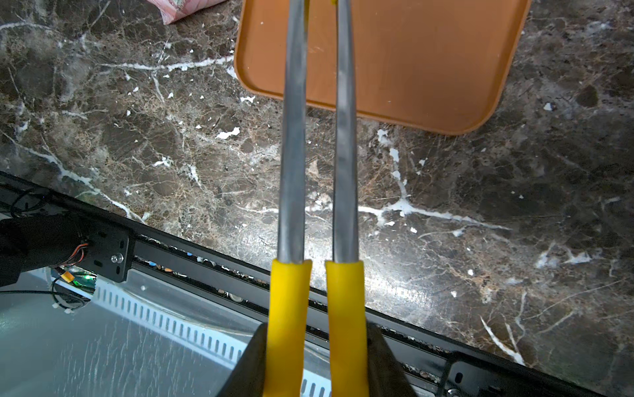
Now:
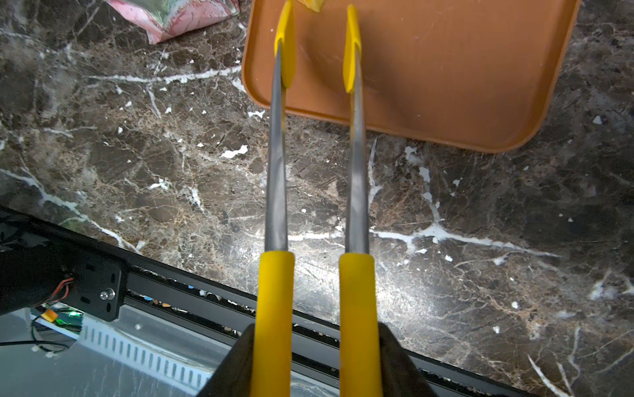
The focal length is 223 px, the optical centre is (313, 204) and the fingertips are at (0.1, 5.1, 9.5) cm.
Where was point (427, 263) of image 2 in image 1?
[394, 234]
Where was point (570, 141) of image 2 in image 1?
[523, 125]
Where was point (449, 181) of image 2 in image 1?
[415, 161]
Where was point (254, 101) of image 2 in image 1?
[246, 87]
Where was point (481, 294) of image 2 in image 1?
[441, 262]
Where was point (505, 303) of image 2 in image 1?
[461, 270]
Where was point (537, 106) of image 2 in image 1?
[493, 93]
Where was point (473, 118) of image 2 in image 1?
[437, 104]
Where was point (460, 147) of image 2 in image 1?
[425, 130]
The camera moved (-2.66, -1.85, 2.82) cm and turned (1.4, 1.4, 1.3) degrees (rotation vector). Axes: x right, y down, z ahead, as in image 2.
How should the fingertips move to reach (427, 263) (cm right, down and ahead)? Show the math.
Same point in image 1: (394, 234)
Lens distortion: small
Without the rotation = (394, 234) rotated by (-1.4, -1.4, -1.3) degrees = (389, 238)
Shift in x = 389 - 427 = -38 px
Pixels from centre = 389 - 313 = 76 px
Depth = (focal length * move right - pixels from centre * move ahead) / shift = (223 * (-2.66) - 76 * 2.82) / (-38) = (-593.18 - 214.32) / (-38) = -807.5 / (-38) = 21.2 cm
Right of the camera: about 10.8 cm
Down from the camera: about 5.2 cm
From the fingertips = (right, down, depth) - fingertips = (10.8, 5.2, 21.2) - (0.1, 5.1, 9.5) = (10.7, 0.1, 11.7) cm
Would the fingertips close on that exact spot? no
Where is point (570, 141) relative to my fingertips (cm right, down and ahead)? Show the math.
Same point in image 1: (523, 125)
Lens distortion: small
Without the rotation = (523, 125) rotated by (-1.4, -1.4, -1.3) degrees = (510, 128)
Shift in x = 510 - 570 = -60 px
Pixels from centre = 510 - 313 = 197 px
Depth = (focal length * move right - pixels from centre * move ahead) / shift = (223 * (-2.66) - 197 * 2.82) / (-60) = (-593.18 - 555.54) / (-60) = -1148.72 / (-60) = 19.1 cm
Right of the camera: about 22.1 cm
Down from the camera: about -5.1 cm
From the fingertips = (right, down, depth) - fingertips = (22.1, -5.1, 19.1) - (0.1, 5.1, 9.5) = (22.0, -10.2, 9.6) cm
Would the fingertips close on that exact spot? no
